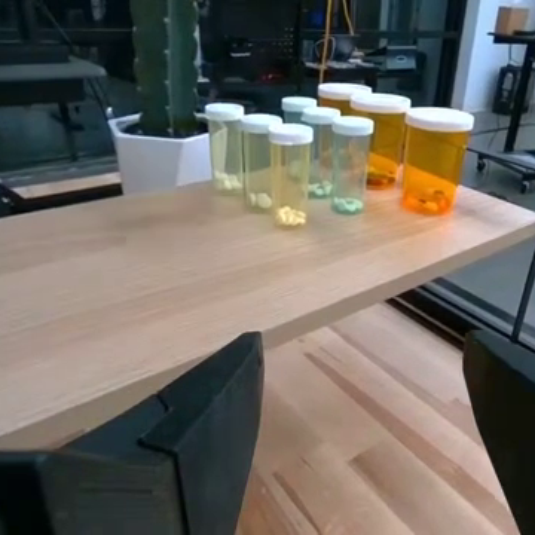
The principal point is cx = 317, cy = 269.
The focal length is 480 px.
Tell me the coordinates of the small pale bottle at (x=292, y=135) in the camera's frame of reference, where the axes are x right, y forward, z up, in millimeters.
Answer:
(-20, 277, 76)
